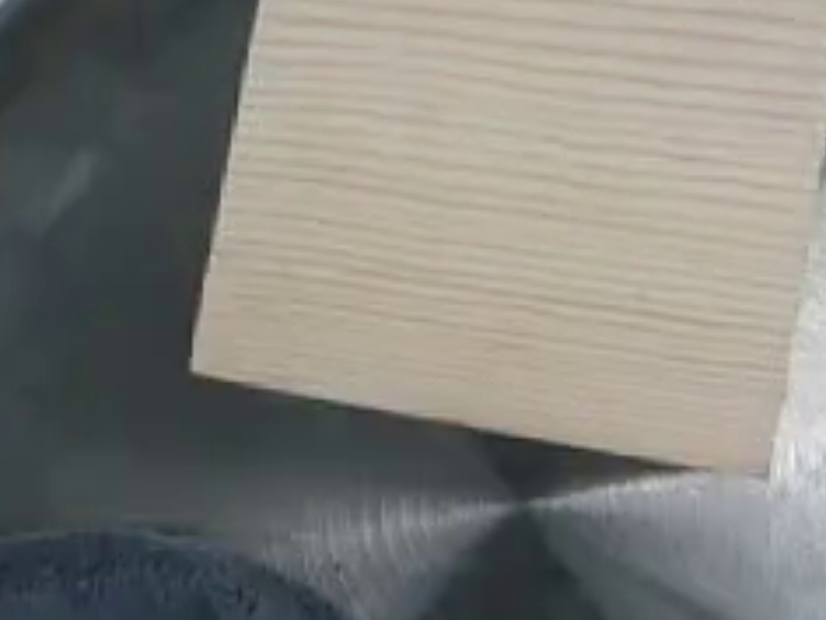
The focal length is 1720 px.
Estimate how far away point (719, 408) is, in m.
0.226
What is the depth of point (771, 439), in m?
0.225
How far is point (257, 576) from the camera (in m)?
0.290
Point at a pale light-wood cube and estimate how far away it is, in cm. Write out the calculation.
Position in the image: (516, 208)
Endpoints: (241, 90), (817, 190)
Size in the image = √((817 - 241)² + (190 - 90)²) = 585 px
Real size ≈ 7.9 cm
Depth = focal length · real size / size in the image = 1720 · 7.9 / 585 = 23.2 cm
